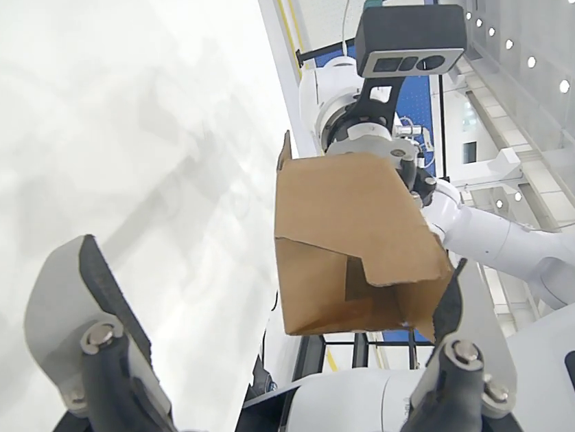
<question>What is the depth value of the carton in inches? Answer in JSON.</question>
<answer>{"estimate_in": 6.6}</answer>
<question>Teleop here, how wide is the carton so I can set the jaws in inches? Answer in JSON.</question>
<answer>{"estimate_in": 3.3}</answer>
